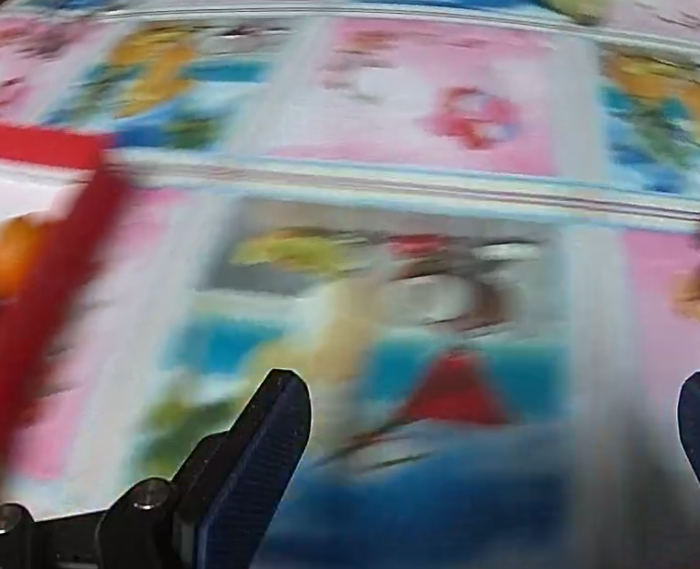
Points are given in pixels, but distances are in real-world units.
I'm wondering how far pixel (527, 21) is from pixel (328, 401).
Approximately 9.5 in.
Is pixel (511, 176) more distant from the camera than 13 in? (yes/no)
No.
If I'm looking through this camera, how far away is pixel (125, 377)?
Approximately 6.8 in.
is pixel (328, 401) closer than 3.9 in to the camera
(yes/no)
No.
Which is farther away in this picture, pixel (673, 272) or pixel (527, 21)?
Pixel (527, 21).
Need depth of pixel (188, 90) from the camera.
Approximately 10.6 in.
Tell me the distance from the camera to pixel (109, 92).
Approximately 11.0 in.
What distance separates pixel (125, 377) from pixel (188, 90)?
Approximately 6.2 in.
